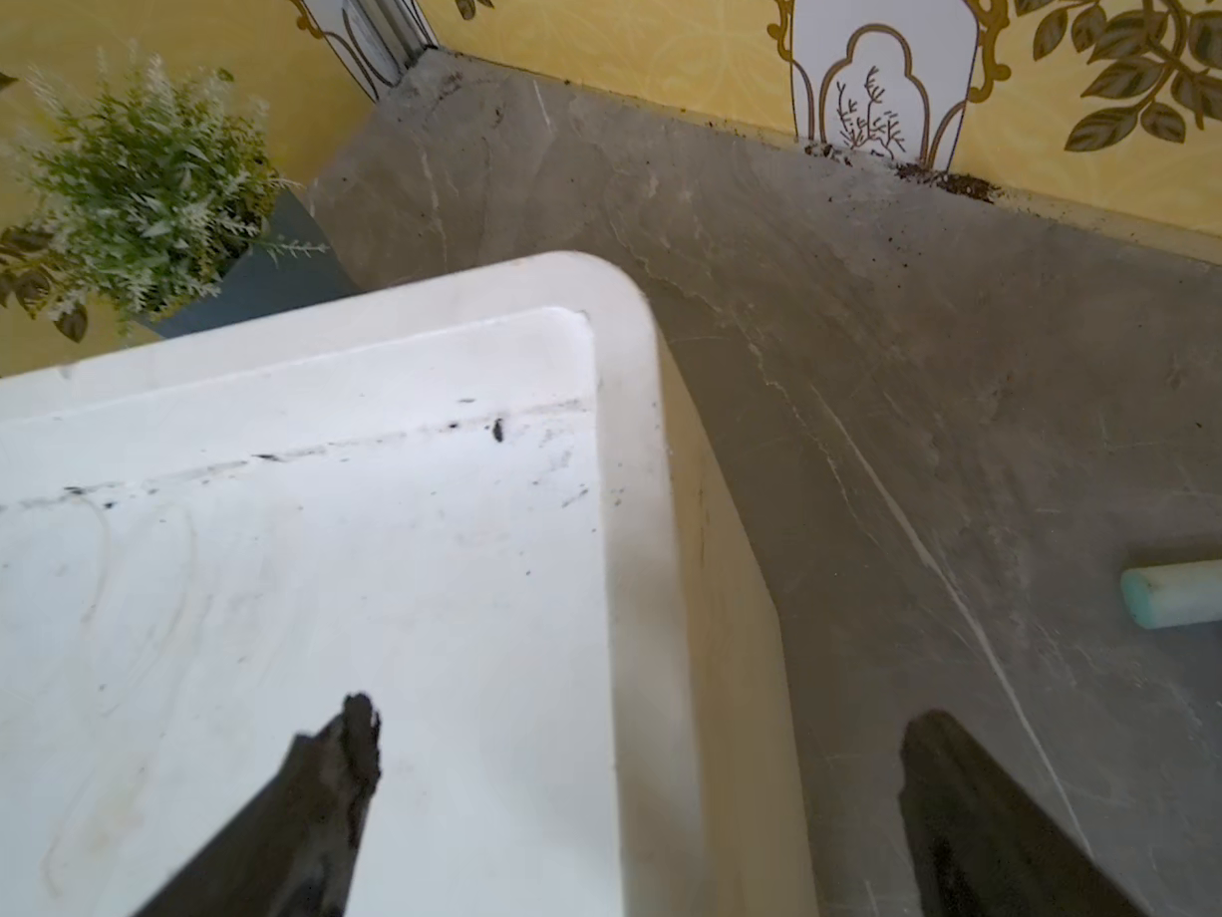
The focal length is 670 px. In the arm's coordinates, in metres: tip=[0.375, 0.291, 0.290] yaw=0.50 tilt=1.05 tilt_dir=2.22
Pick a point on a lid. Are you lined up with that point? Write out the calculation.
Lid: pixel (229, 653)
Going straight down, the gripper lands at: (671, 764)
Offset right in the picture ≈ -0.119 m
Offset up in the picture ≈ 0.025 m
Picture right, in the arm's axes = (cos(yaw), sin(yaw)) = (cos(0.50), sin(0.50)) = (0.878, 0.479)
Picture up, in the arm's axes = (-sin(yaw), cos(yaw)) = (-0.479, 0.878)
Move = offset right × picture right + offset up × picture up = -0.119 × (0.878, 0.479) + 0.025 × (-0.479, 0.878) = (-0.116, -0.035) m
Target = tip + move = (0.375, 0.291) + (-0.116, -0.035) = (0.259, 0.256) m
Distance to move = √((-0.116)² + (-0.035)²) = 0.121 m
Lined up (within 0.02 m)? 0.121 ≥ 0.02, so no
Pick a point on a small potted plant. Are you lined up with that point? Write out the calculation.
Small potted plant: pixel (145, 197)
Going straight down, the gripper lands at: (671, 764)
Offset right in the picture ≈ -0.292 m
Offset up in the picture ≈ 0.254 m
Picture right, in the arm's axes = (cos(yaw), sin(yaw)) = (cos(0.50), sin(0.50)) = (0.878, 0.479)
Picture up, in the arm's axes = (-sin(yaw), cos(yaw)) = (-0.479, 0.878)
Move = offset right × picture right + offset up × picture up = -0.292 × (0.878, 0.479) + 0.254 × (-0.479, 0.878) = (-0.378, 0.083) m
Target = tip + move = (0.375, 0.291) + (-0.378, 0.083) = (-0.003, 0.374) m
Distance to move = √((-0.378)² + 0.083²) = 0.387 m
Lined up (within 0.02 m)? 0.387 ≥ 0.02, so no
